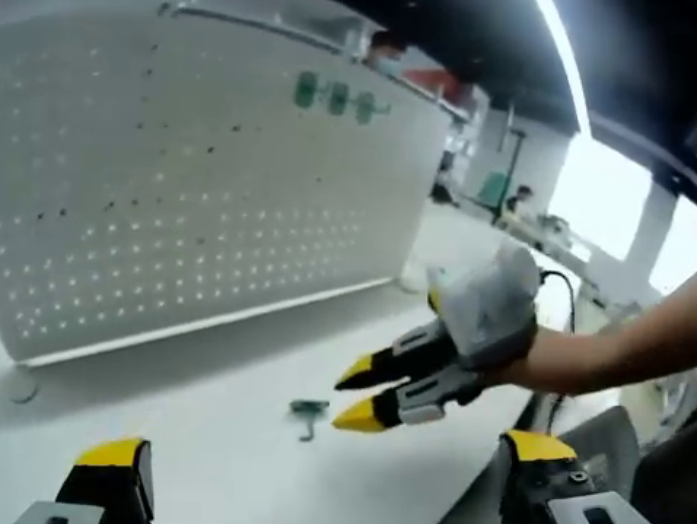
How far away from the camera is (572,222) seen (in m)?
3.774

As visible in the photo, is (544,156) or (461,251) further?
(544,156)

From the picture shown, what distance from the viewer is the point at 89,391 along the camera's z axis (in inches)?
8.73

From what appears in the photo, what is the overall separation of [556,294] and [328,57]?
1118 millimetres

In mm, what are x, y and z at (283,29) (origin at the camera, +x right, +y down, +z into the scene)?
(-457, -1876, 1930)

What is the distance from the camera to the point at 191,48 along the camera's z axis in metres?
0.215

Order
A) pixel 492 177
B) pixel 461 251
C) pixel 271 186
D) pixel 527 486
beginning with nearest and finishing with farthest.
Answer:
pixel 527 486 < pixel 271 186 < pixel 461 251 < pixel 492 177

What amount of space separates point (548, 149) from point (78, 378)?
17.912 ft

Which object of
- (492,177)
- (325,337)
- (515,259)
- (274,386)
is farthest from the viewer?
(492,177)

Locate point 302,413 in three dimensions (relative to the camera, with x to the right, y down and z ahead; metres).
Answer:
(-0.048, 0.162, 0.301)

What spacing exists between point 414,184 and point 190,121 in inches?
16.34

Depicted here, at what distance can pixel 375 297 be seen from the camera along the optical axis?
58.5 cm

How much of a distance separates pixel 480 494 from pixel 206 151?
0.479 metres

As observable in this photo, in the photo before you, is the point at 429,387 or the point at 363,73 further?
the point at 363,73

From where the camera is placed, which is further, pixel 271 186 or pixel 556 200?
pixel 556 200

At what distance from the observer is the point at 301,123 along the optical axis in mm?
345

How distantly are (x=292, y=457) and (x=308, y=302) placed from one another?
0.281 m

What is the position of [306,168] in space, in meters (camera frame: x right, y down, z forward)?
(-0.051, -0.120, 0.383)

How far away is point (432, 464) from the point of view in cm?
27.4

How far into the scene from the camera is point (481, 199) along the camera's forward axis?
2.150 metres

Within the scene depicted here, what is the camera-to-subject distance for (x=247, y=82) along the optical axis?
274 millimetres

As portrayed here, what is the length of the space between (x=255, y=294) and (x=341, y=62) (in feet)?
1.104

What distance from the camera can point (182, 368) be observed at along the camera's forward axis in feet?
0.996
